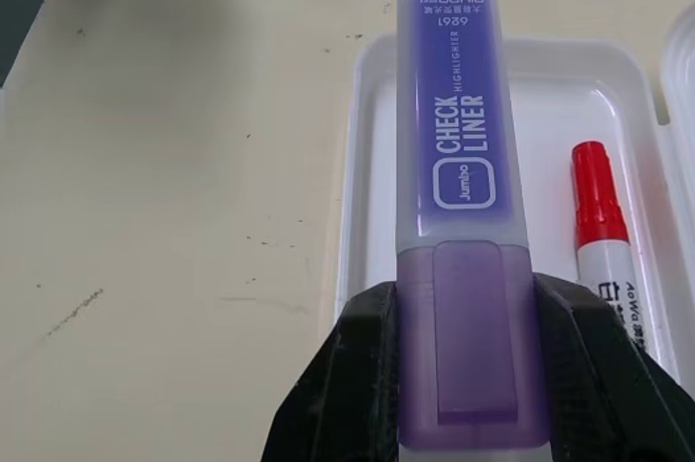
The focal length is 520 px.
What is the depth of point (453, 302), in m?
0.09
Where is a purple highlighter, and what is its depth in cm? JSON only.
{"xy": [472, 383], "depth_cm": 8.7}
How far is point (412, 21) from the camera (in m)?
0.12
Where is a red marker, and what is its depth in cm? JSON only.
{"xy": [604, 258], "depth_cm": 14.8}
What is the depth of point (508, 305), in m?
0.09
